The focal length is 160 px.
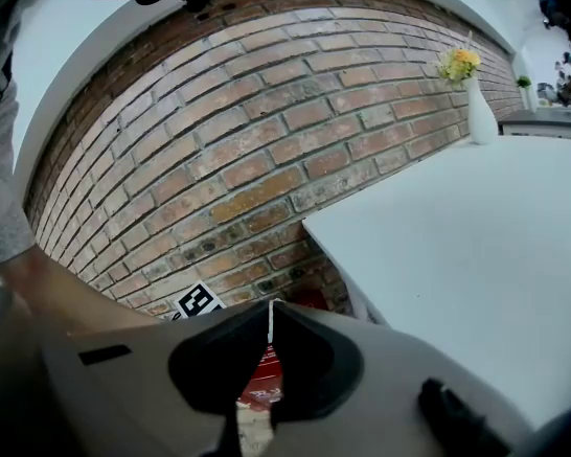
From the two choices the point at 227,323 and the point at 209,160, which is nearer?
the point at 227,323

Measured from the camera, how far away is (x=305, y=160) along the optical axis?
345 mm

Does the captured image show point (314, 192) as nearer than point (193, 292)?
No

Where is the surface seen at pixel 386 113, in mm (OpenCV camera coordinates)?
(276, -302, 332)

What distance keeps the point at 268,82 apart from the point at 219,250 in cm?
42.3

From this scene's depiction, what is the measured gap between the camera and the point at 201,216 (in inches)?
13.67

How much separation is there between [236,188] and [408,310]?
0.35 meters

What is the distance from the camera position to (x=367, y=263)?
17.0cm

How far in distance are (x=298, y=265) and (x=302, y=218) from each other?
131 mm

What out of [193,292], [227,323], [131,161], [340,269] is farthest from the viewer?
[131,161]

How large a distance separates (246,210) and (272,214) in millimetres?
62

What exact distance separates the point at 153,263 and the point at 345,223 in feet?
1.66

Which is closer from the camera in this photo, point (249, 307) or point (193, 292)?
point (249, 307)

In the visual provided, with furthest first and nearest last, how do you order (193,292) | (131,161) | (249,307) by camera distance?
(131,161)
(193,292)
(249,307)

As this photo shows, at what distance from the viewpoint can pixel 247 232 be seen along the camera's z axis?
0.38m

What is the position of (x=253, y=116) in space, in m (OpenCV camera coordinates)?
(-0.066, -0.247, 0.298)

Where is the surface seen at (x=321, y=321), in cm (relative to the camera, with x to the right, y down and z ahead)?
(2.0, 4.9, 7.7)

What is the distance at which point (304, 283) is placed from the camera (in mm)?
446

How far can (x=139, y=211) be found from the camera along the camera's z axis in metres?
0.32

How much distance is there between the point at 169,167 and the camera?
0.986 ft

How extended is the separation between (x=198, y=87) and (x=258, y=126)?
17.8 cm

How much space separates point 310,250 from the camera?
0.41 meters

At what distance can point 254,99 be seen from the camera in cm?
28.7
